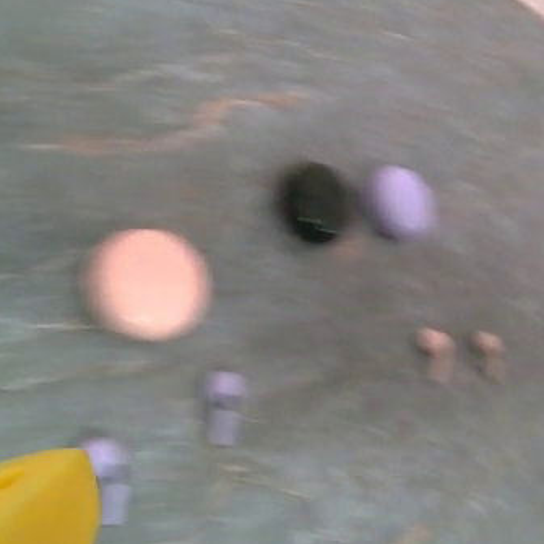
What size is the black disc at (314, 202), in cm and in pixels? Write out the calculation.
True size ~ 4.7 cm
Opposite edges: (294, 166), (335, 238)
Size in pixels = sqrt((335 - 294)**2 + (238 - 166)**2) = 83 px
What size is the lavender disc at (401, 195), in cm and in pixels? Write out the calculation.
True size ~ 4.7 cm
Opposite edges: (401, 168), (401, 237)
Size in pixels = 237 - 168 = 69 px
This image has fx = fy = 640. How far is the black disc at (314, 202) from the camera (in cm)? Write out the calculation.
Depth = focal length * true size / size in pixels = 640 * 4.7 / 83 = 36.2 cm
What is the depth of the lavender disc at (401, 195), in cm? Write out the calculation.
Depth = focal length * true size / size in pixels = 640 * 4.7 / 69 = 43.6 cm
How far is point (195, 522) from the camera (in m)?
0.27
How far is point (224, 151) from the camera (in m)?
0.35
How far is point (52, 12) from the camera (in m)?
0.30
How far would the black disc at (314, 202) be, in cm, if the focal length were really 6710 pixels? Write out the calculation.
Depth = focal length * true size / size in pixels = 6710 * 4.7 / 83 = 380.0 cm
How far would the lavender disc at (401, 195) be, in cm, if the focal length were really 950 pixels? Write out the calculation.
Depth = focal length * true size / size in pixels = 950 * 4.7 / 69 = 64.7 cm
